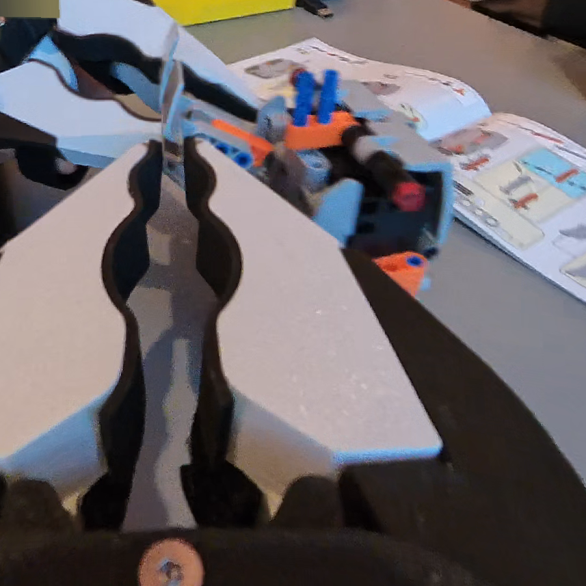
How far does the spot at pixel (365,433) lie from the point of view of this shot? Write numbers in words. seven centimetres
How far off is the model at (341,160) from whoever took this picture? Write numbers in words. seventeen centimetres
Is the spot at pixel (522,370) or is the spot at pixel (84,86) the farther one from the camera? the spot at pixel (522,370)
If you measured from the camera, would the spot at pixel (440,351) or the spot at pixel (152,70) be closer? the spot at pixel (440,351)
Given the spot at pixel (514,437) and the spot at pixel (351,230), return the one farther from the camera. the spot at pixel (351,230)
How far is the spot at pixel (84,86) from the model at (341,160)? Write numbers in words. thirteen centimetres
